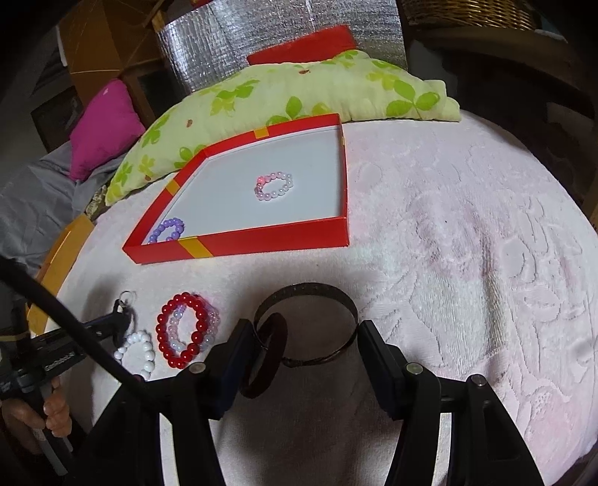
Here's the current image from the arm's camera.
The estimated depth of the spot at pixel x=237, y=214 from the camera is 23.7 centimeters.
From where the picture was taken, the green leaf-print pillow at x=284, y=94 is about 33.0 centimeters away.
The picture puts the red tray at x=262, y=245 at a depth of 18.6 centimeters.
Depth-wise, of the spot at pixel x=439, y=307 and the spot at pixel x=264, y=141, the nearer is the spot at pixel x=439, y=307.
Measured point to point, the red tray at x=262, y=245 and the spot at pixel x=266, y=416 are 12.9 centimeters apart.
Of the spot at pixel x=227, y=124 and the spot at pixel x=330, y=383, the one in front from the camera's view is the spot at pixel x=330, y=383.
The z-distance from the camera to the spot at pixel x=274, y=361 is 12.0 centimeters.
